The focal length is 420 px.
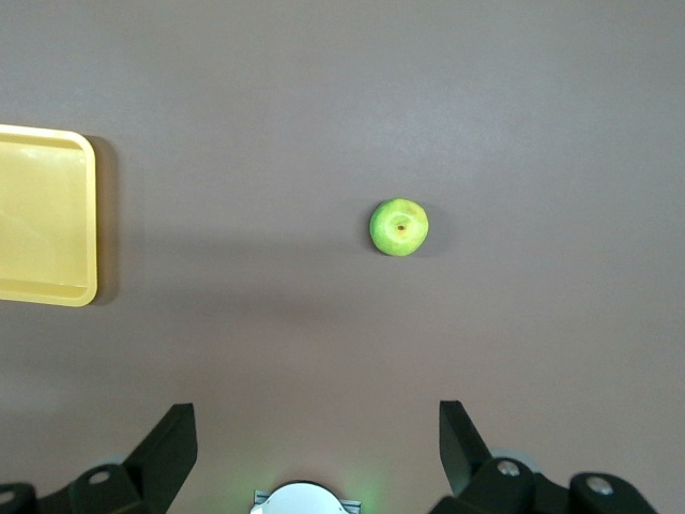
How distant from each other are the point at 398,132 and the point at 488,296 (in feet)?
0.929

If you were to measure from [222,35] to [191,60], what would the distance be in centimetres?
5.7

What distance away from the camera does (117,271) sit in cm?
65.8

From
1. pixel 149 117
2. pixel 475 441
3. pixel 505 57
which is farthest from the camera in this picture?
pixel 149 117

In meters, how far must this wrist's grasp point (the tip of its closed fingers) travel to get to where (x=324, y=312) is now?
0.493

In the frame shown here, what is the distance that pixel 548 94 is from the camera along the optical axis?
1.895 ft

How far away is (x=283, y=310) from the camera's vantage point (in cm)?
65.9

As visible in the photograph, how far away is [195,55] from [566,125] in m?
0.540

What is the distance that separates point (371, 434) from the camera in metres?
0.694

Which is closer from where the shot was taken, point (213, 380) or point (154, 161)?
point (154, 161)

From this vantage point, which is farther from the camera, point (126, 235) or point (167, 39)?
point (126, 235)

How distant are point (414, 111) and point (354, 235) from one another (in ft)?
0.648

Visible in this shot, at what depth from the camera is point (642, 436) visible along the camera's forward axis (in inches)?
26.44

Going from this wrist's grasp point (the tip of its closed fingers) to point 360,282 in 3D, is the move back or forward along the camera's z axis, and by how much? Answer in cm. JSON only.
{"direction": "forward", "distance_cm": 48.0}

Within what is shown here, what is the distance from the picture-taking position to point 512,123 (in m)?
0.587

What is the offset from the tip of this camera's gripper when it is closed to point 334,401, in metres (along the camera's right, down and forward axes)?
(-0.007, 0.176, 0.522)

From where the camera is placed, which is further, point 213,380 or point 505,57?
point 213,380

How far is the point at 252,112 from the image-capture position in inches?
23.69

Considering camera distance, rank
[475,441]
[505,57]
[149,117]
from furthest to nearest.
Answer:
[149,117], [505,57], [475,441]

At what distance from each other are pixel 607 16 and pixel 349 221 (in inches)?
17.57

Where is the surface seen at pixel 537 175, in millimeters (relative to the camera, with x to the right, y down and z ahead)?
(280, -122, 600)

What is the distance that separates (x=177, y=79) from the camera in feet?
1.960

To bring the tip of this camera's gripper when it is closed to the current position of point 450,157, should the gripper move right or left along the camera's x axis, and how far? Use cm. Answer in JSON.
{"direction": "right", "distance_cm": 16.3}

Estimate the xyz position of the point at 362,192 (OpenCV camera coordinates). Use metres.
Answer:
(0.025, -0.099, 0.617)

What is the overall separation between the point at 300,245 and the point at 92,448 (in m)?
0.528

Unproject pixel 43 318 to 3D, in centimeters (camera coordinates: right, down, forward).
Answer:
(-50.1, 9.9, 68.0)

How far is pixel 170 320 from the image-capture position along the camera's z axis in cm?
67.1
